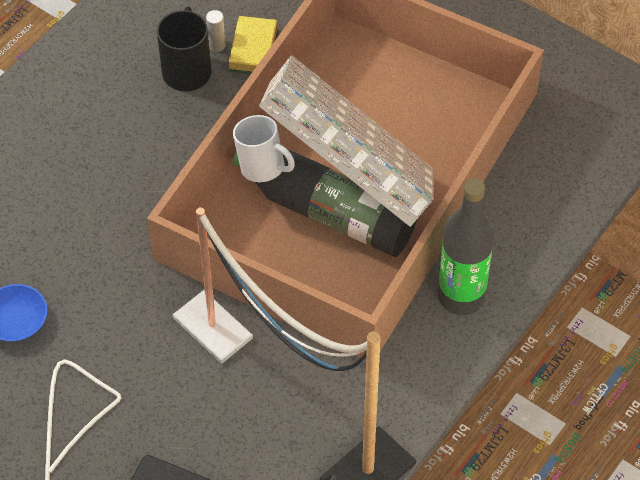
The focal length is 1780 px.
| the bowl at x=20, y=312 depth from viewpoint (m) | 2.82 |
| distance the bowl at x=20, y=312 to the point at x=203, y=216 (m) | 0.45 |
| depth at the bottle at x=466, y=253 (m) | 2.66 |
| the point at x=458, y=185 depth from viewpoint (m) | 2.80 |
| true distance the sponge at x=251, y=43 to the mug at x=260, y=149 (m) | 0.36 |
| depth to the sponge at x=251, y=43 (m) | 3.08 |
